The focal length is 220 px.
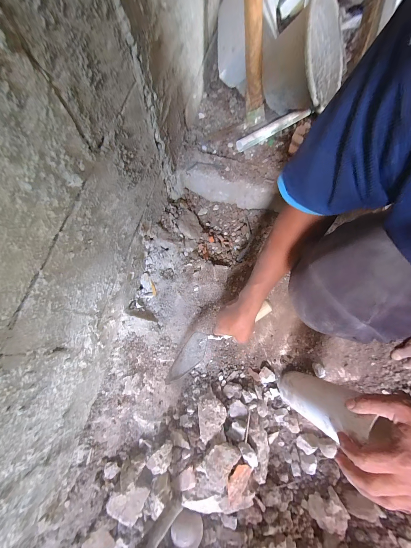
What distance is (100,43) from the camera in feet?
0.908

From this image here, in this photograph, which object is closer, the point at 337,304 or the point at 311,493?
the point at 337,304

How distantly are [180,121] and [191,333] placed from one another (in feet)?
1.858

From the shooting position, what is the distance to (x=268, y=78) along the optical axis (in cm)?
60.8

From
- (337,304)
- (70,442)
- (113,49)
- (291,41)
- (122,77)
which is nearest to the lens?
(337,304)

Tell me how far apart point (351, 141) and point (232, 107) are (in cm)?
65.0

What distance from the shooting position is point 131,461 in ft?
1.664

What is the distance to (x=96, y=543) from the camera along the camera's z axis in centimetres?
46.0

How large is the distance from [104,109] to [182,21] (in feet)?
1.144

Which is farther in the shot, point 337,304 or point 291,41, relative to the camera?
point 291,41

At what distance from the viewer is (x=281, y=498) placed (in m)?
0.472

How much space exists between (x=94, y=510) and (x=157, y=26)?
3.158ft

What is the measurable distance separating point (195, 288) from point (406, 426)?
46.9 centimetres

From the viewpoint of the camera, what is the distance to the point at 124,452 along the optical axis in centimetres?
52.6

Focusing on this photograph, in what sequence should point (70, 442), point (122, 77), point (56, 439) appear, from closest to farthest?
point (122, 77) < point (56, 439) < point (70, 442)

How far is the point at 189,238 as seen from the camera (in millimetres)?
668

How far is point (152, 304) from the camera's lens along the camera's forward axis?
0.610 metres

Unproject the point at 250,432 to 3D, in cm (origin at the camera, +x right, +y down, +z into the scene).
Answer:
(10.0, 35.7, 49.8)

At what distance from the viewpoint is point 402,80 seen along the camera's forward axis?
0.148m

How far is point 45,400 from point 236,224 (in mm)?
623

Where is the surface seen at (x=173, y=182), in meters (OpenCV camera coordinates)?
(-0.092, -0.270, 0.648)

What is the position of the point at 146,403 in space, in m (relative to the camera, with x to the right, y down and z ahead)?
(-0.150, 0.329, 0.564)

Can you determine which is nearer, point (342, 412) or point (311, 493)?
point (342, 412)
